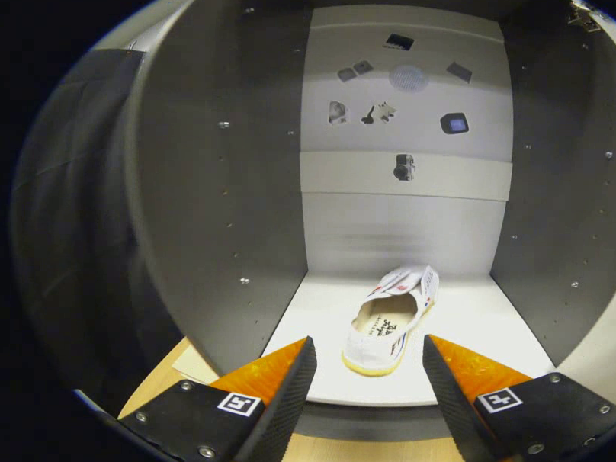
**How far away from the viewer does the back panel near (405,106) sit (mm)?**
288 millimeters.

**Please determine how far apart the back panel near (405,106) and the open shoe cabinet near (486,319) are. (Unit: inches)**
13.8 inches.

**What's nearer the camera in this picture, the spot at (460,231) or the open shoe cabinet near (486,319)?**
The open shoe cabinet near (486,319).

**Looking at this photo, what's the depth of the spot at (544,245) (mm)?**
190 millimeters.

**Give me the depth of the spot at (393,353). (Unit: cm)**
19.4 centimeters.

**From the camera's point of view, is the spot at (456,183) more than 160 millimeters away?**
Yes.

